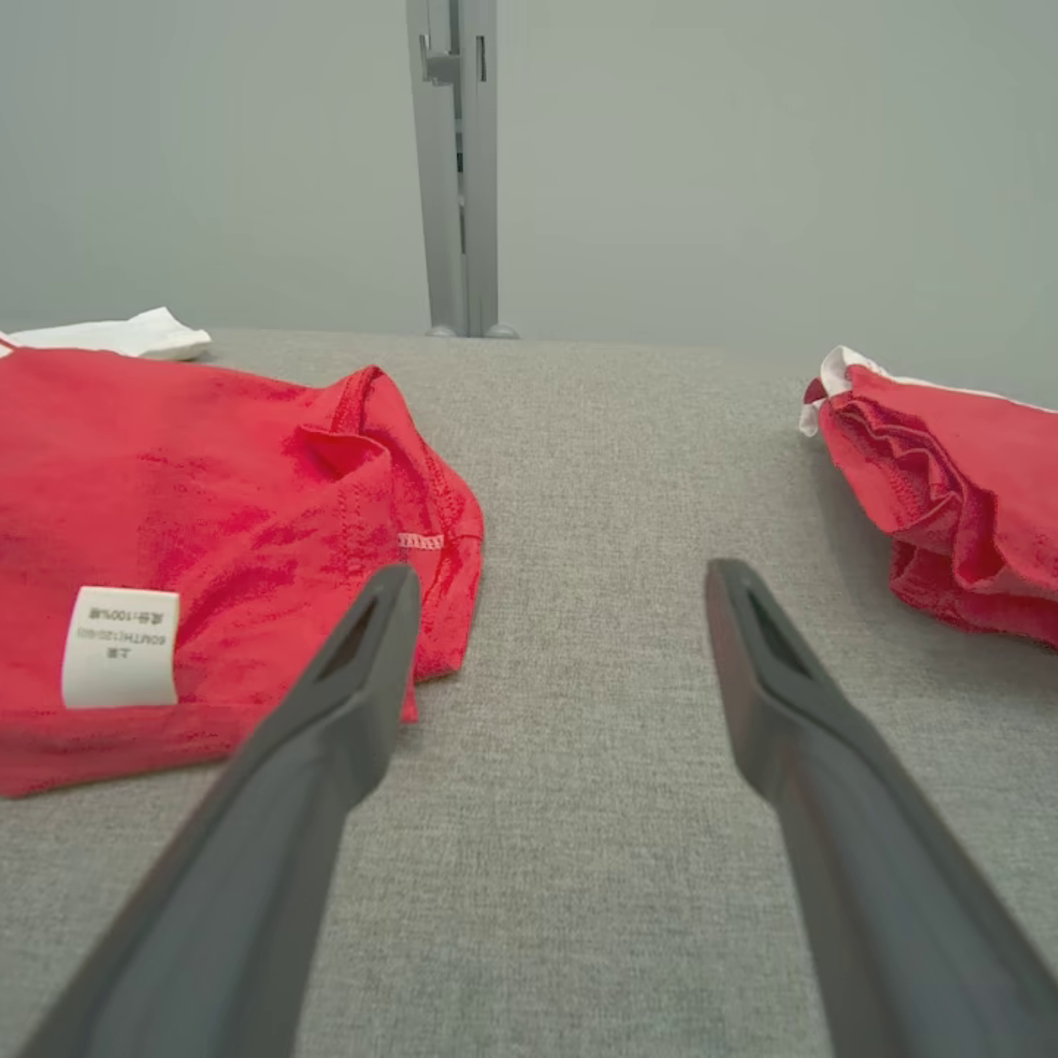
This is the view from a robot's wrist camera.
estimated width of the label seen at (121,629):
1.0 in.
